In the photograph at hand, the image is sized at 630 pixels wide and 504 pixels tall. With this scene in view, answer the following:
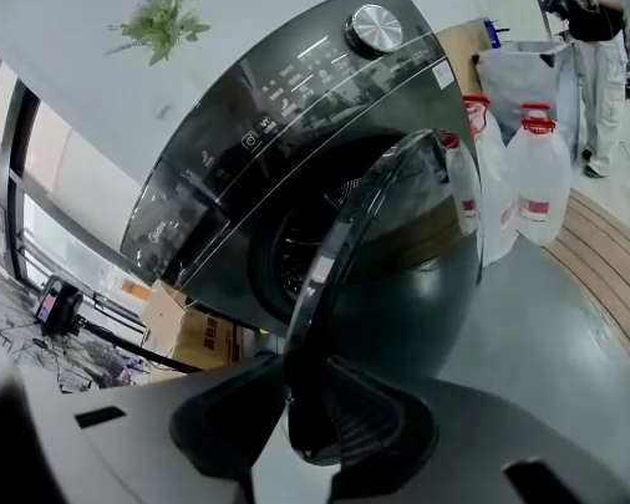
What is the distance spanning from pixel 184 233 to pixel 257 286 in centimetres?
15.2

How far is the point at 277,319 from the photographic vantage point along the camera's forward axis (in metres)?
0.41

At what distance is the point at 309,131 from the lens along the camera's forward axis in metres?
0.20

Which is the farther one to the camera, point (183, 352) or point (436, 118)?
point (183, 352)

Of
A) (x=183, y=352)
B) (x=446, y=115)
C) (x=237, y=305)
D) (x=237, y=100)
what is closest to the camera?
(x=237, y=100)

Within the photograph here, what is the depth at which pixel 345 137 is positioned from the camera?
208mm

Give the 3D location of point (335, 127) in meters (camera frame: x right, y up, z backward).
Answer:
(0.025, 0.145, -0.199)

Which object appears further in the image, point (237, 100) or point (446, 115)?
point (446, 115)

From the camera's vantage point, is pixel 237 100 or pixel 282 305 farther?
pixel 282 305

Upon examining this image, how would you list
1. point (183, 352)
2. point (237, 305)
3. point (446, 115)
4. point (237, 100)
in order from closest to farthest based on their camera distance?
point (237, 100) < point (446, 115) < point (237, 305) < point (183, 352)

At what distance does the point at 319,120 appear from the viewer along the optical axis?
7.53 inches

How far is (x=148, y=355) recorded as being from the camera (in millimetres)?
533

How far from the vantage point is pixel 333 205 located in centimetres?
25.8

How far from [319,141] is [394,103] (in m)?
0.11

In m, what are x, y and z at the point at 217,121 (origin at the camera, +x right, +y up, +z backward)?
(-0.103, 0.144, -0.169)

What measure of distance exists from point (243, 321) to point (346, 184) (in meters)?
0.35

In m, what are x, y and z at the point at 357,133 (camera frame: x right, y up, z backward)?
(0.052, 0.143, -0.208)

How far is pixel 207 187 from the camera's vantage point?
0.21 m

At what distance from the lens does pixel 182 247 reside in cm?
24.7

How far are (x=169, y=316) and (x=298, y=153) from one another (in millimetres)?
1379

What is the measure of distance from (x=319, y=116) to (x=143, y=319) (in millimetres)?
1776

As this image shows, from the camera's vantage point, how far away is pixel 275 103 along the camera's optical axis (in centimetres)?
17.3

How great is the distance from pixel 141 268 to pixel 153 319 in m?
1.32
